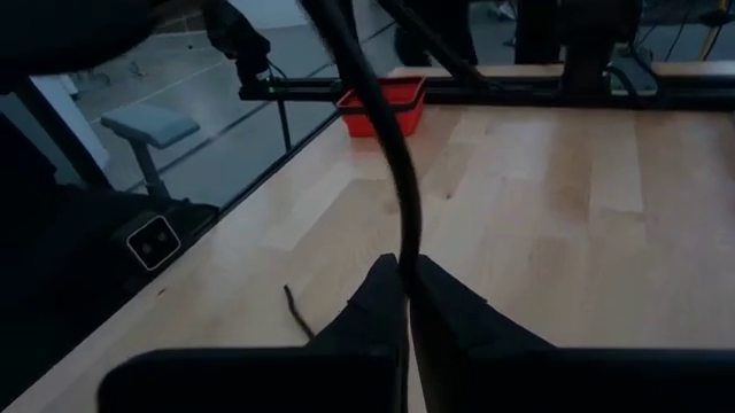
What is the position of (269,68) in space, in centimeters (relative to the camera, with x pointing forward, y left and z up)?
(75.8, 20.7, 28.6)

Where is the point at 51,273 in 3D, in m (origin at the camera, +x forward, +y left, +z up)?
(0.479, 0.415, -0.085)

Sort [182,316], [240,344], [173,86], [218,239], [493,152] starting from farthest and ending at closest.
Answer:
[173,86]
[493,152]
[218,239]
[182,316]
[240,344]

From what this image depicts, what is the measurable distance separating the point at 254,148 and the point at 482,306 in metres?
2.427

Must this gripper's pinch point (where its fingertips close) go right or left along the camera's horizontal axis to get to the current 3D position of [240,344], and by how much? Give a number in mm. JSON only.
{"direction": "left", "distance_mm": 110}

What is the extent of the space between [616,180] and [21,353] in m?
0.612

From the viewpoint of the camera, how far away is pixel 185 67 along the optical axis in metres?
4.128

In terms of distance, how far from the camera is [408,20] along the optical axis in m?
0.537

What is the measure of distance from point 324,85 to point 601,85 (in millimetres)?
454

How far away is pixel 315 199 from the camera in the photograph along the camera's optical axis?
1.420 feet

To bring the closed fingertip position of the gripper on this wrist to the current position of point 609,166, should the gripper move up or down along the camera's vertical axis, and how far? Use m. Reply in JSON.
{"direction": "up", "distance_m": 0.062}

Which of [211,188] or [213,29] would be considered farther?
[211,188]

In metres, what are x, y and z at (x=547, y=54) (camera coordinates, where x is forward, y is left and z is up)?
(0.837, -0.399, 0.348)

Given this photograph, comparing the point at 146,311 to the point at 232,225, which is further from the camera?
the point at 232,225

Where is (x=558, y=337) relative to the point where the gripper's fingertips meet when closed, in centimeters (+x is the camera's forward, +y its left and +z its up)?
(13.9, -11.5, -6.8)

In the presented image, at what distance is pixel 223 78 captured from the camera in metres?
3.886

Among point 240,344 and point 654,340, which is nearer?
point 654,340

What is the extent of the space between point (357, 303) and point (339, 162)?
0.431m

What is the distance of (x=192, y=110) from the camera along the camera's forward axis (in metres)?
3.199

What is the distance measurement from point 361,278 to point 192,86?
4.167 meters

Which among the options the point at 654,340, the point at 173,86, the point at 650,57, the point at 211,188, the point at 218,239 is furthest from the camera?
the point at 173,86

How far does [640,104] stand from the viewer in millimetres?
467

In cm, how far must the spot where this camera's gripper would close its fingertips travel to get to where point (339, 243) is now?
25.8

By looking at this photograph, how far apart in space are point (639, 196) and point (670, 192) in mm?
28

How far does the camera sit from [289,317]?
0.299 meters

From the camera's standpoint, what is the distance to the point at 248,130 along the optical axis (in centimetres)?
261.0

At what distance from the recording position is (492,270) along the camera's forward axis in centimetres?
30.5
